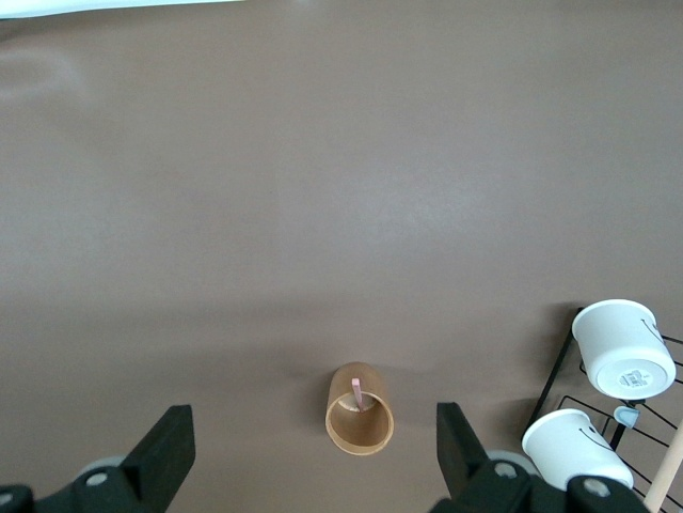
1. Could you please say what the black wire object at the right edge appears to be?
It appears to be a black wire rack.
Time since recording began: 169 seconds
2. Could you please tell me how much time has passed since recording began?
169 seconds have passed since recording began.
3. The wooden cup at pixel (360,424): more than 29 cm from the lens or not? Write 1 for yes and 0 for no.
1
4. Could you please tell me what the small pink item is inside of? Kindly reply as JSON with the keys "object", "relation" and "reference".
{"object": "small pink item", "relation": "in", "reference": "tan cup"}
5. I want to know how far the wooden cup at pixel (360,424) is from the spot at pixel (358,388). I need it in cm.
Approximately 8.8 cm
6. depth of the spot at pixel (358,388)
I need it in cm.
Approximately 50.2 cm
7. For this image, determine the depth of the point at (546,361). I need it in cm.
Approximately 61.9 cm
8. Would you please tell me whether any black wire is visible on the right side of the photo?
Yes, there is.
